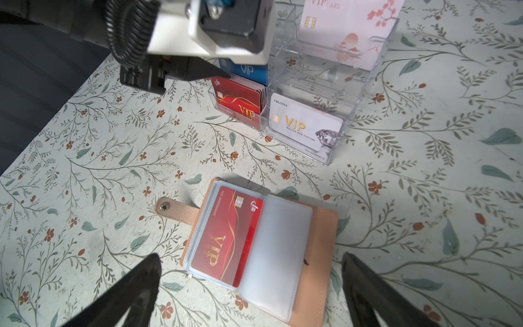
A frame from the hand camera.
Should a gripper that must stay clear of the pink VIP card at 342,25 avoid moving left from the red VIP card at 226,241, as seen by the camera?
No.
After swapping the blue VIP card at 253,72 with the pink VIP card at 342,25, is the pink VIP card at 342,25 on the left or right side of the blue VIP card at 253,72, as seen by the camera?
Left.
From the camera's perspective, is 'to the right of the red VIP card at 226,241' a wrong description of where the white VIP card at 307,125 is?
No.
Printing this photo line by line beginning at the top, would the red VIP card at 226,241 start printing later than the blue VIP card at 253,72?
Yes.
